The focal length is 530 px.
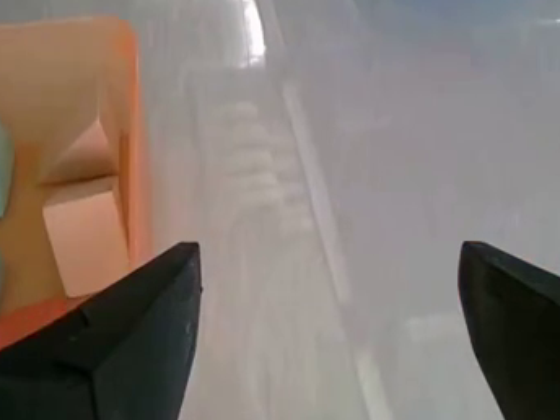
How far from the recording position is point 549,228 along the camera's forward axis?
253 mm

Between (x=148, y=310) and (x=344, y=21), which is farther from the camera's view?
(x=344, y=21)

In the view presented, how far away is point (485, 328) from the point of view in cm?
9.5

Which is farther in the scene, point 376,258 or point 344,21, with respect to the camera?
point 344,21

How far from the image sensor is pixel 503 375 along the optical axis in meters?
0.090

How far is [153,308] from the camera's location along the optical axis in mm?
77

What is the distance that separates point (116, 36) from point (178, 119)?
6.6 centimetres

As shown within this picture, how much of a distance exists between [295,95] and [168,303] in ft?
0.747

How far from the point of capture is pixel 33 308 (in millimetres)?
226

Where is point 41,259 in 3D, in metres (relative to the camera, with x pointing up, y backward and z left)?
(-0.022, -0.239, 0.108)

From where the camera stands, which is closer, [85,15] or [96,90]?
[96,90]

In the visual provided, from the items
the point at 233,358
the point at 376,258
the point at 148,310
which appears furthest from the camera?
the point at 376,258

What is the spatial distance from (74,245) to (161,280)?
153 millimetres

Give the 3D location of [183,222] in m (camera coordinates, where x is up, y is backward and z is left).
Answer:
(-0.006, -0.252, 0.046)

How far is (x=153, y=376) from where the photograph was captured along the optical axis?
79 mm

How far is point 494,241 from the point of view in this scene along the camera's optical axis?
0.249m

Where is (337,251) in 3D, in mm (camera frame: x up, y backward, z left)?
(-19, -246, -27)

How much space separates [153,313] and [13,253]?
19.3 centimetres

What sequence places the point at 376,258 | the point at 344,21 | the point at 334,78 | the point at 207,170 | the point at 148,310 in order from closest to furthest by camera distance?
the point at 148,310 < the point at 376,258 < the point at 207,170 < the point at 334,78 < the point at 344,21

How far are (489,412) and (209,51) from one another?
238 mm

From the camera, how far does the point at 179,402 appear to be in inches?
3.70

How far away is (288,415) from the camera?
209mm
